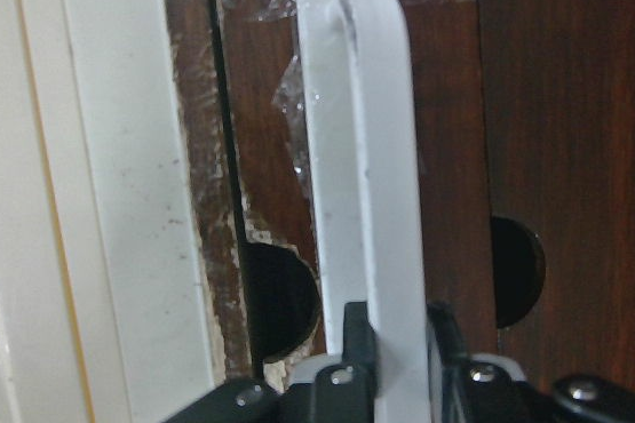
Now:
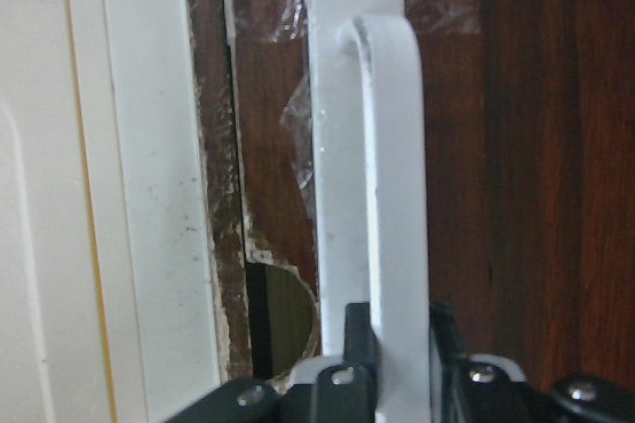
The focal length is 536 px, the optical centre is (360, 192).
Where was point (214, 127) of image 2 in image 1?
[195, 96]
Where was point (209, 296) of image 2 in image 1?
[200, 301]
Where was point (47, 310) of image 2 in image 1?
[10, 321]
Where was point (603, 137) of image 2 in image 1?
out of view
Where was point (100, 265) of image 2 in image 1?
[68, 267]
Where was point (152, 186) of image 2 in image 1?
[125, 171]
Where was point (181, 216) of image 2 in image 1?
[162, 206]
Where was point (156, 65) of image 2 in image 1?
[121, 20]
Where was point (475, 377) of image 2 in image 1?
on the gripper
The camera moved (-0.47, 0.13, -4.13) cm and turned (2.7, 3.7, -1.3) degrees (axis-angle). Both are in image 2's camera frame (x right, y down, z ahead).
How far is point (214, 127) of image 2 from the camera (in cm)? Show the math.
In image 1: (195, 96)
Lens distortion: small
Corrected for the turn = (195, 96) rotated by (-2.7, -3.7, 1.3) degrees = (160, 116)
Shift in x = 160 - 214 = -54 px
Pixels from centre = 160 - 360 = -200 px
Depth = (focal length * move right - pixels from centre * move ahead) / shift = (536 * (-0.47) - (-200) * (-4.13)) / (-54) = (-251.92 - 826) / (-54) = -1077.92 / (-54) = 20.0 cm
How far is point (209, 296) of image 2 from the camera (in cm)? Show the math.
In image 1: (200, 301)
Lens distortion: small
Corrected for the turn = (200, 301) rotated by (-2.7, -3.7, 1.3) degrees = (157, 326)
Shift in x = 157 - 209 = -52 px
Pixels from centre = 157 - 360 = -203 px
Depth = (focal length * move right - pixels from centre * move ahead) / shift = (536 * (-0.47) - (-203) * (-4.13)) / (-52) = (-251.92 - 838.39) / (-52) = -1090.31 / (-52) = 21.0 cm
